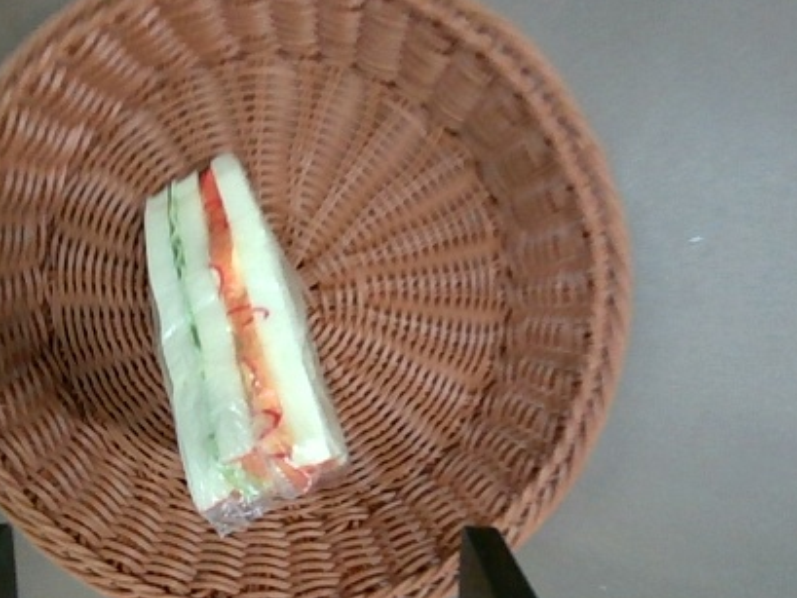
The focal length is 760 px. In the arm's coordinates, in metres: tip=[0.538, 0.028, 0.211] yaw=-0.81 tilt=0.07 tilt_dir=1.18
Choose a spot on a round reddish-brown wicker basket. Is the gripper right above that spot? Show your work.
Round reddish-brown wicker basket: pixel (449, 207)
Spot straight below the gripper: (269, 426)
Gap right in the picture ~ 0.076 m
Gap up in the picture ~ 0.073 m
Picture right, in the arm's axes = (cos(yaw), sin(yaw)) = (cos(-0.81), sin(-0.81)) = (0.689, -0.724)
Picture up, in the arm's axes = (-sin(yaw), cos(yaw)) = (0.724, 0.689)
Move = gap right * picture right + gap up * picture up = 0.076 * (0.689, -0.724) + 0.073 * (0.724, 0.689) = (0.105, -0.005) m
Target = tip + move = (0.538, 0.028) + (0.105, -0.005) = (0.643, 0.023) m
Length of the move = sqrt(0.105**2 + (-0.005)**2) = 0.105 m
Lined up (within 0.02 m)? 0.105 >= 0.02, so no
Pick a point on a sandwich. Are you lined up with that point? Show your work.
Sandwich: pixel (236, 353)
Spot straight below the gripper: (269, 426)
Gap right in the picture ~ -0.013 m
Gap up in the picture ~ 0.021 m
Picture right, in the arm's axes = (cos(yaw), sin(yaw)) = (cos(-0.81), sin(-0.81)) = (0.689, -0.724)
Picture up, in the arm's axes = (-sin(yaw), cos(yaw)) = (0.724, 0.689)
Move = gap right * picture right + gap up * picture up = -0.013 * (0.689, -0.724) + 0.021 * (0.724, 0.689) = (0.006, 0.024) m
Target = tip + move = (0.538, 0.028) + (0.006, 0.024) = (0.544, 0.052) m
Length of the move = sqrt(0.006**2 + 0.024**2) = 0.025 m
Lined up (within 0.02 m)? 0.025 >= 0.02, so no
